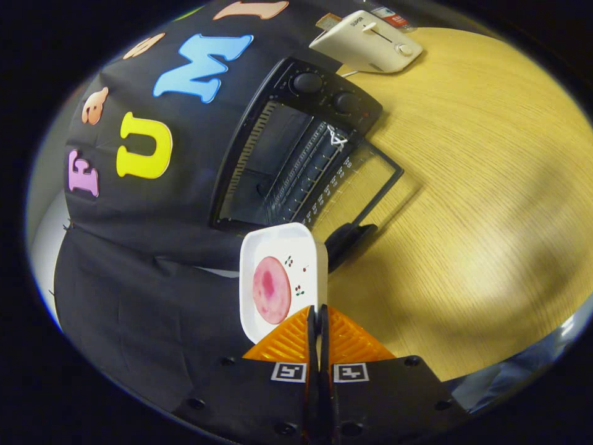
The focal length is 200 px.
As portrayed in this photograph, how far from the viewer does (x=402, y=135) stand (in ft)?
0.742

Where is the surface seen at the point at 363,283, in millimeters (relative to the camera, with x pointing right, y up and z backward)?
(87, -93, -247)

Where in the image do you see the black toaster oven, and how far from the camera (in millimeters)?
[294,154], 433 millimeters

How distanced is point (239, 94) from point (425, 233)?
74.1 cm

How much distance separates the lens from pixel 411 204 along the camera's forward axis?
0.674 feet

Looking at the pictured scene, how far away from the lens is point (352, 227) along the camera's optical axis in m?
0.219

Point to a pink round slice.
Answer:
(271,289)

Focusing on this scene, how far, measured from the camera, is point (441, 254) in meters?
0.163

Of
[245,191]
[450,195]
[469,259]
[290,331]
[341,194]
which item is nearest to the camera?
[290,331]

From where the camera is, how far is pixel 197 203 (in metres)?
0.862

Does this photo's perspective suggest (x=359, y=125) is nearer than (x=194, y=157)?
Yes

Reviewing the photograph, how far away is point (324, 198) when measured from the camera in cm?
34.1

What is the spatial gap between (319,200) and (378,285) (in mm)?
193

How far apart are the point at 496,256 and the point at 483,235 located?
0.087 feet

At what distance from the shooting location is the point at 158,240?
0.926 m

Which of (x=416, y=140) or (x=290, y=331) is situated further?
(x=416, y=140)

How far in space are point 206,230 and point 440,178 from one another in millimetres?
989

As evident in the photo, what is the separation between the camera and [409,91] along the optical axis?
0.703 ft

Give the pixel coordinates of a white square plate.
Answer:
(278,247)

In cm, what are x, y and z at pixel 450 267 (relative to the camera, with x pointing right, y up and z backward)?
(14.8, -5.0, -15.1)
